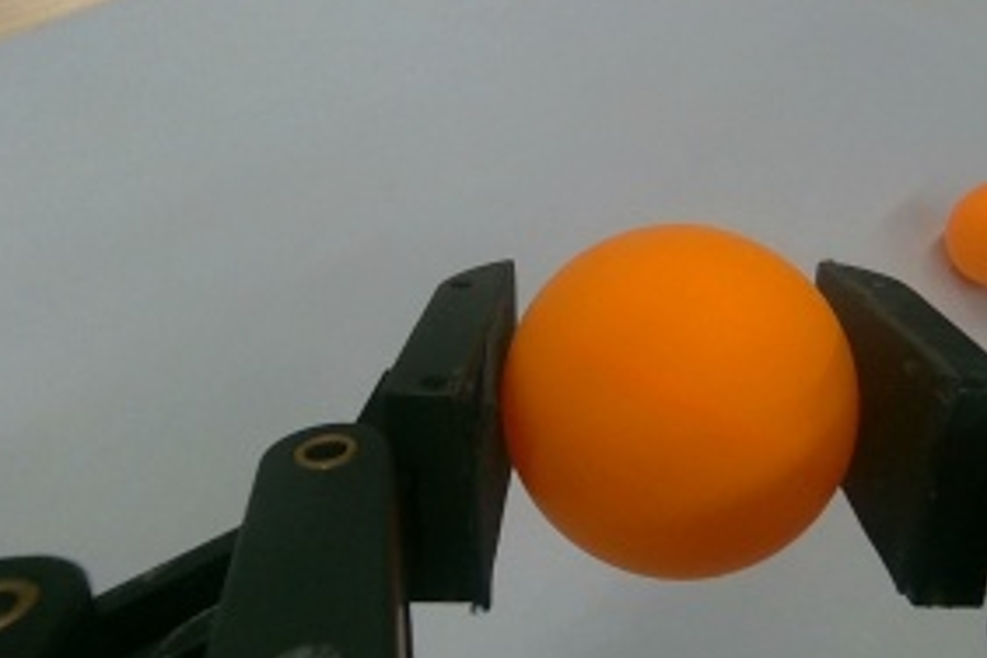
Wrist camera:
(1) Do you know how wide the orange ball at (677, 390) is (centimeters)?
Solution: approximately 4.1 centimetres
